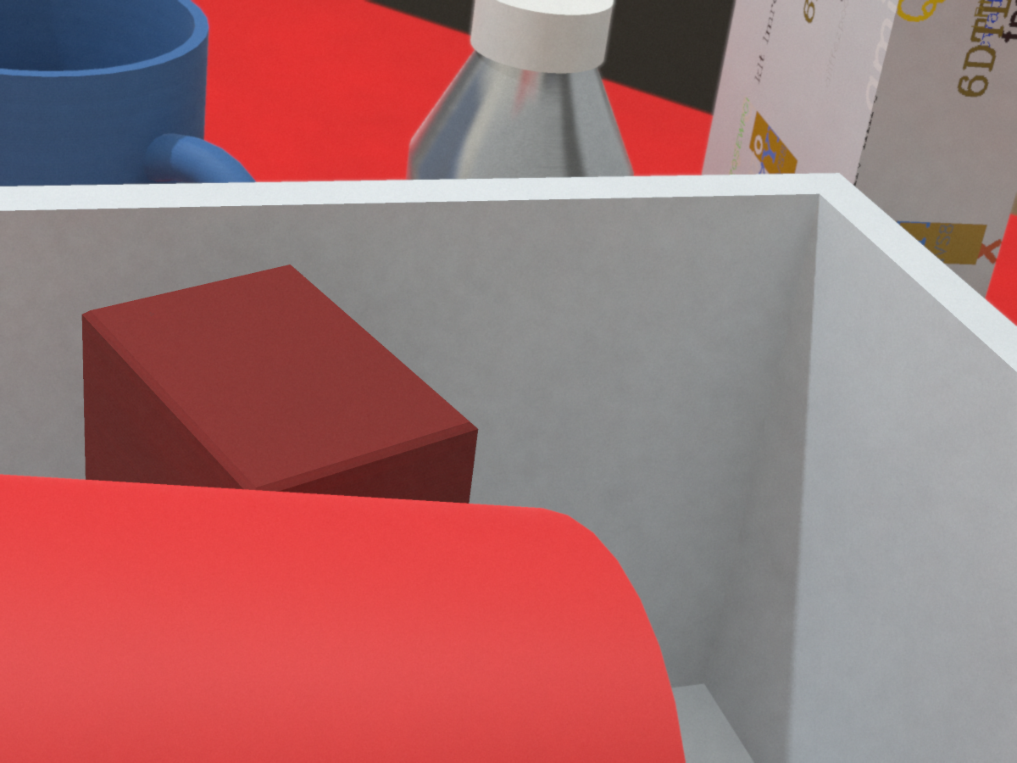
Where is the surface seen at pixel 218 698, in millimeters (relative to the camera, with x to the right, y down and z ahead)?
(-24, 27, 144)

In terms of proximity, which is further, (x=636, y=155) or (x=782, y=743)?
(x=636, y=155)

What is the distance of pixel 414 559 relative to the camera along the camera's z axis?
0.541 feet

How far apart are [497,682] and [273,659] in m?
0.02

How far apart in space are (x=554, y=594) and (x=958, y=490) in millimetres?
134

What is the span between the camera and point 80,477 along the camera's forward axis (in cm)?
29.9

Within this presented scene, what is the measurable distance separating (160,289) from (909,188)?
164mm

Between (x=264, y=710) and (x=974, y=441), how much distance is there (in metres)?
0.16

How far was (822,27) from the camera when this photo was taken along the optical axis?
1.238 ft

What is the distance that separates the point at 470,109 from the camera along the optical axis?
376mm

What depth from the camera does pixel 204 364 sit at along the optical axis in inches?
9.21

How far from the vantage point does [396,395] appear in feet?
0.76

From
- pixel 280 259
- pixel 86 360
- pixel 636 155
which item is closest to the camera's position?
pixel 86 360

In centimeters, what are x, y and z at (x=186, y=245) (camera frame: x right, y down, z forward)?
(-5.3, -2.2, 28.3)

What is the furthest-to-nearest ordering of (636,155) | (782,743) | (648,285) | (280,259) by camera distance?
(636,155), (782,743), (648,285), (280,259)

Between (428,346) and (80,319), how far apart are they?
6.1cm

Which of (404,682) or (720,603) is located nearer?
(404,682)

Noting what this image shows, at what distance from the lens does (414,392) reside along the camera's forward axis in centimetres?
23.4

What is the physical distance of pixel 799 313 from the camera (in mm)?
328

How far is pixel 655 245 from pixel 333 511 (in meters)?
0.15

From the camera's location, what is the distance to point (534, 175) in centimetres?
37.3

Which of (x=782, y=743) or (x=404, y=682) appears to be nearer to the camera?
(x=404, y=682)

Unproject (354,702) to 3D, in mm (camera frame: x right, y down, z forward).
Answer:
(-13, 28, 149)
